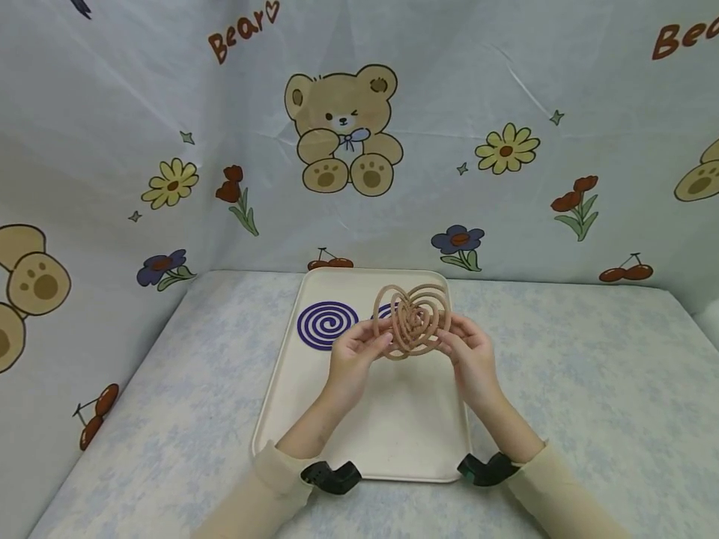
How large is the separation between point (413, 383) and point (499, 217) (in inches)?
13.83

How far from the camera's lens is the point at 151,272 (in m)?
0.63

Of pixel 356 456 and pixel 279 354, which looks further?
pixel 279 354

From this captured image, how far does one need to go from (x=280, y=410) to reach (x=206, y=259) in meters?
0.40

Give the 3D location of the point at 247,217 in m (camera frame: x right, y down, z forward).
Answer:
(-0.208, -0.109, 0.669)

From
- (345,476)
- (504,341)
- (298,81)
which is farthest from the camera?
(504,341)

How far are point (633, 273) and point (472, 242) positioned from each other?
0.36 meters

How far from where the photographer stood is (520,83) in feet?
1.47

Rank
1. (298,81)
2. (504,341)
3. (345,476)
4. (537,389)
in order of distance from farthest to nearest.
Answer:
(504,341), (537,389), (298,81), (345,476)

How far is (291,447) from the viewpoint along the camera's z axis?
410 mm

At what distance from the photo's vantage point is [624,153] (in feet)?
1.69

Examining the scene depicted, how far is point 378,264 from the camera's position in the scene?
0.74 metres

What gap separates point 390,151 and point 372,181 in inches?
2.61

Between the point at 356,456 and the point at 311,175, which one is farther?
the point at 311,175

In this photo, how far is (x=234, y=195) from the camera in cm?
67.2

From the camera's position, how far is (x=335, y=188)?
2.022 feet

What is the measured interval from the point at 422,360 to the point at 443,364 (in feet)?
0.12

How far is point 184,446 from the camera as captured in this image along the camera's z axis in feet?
1.68

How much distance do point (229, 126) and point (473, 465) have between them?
65.3 cm

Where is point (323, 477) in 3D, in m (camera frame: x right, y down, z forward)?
(-0.041, 0.263, 0.403)

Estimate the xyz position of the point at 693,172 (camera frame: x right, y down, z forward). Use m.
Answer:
(0.530, -0.171, 0.532)

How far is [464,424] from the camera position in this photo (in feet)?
1.66

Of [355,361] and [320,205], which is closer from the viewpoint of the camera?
[355,361]
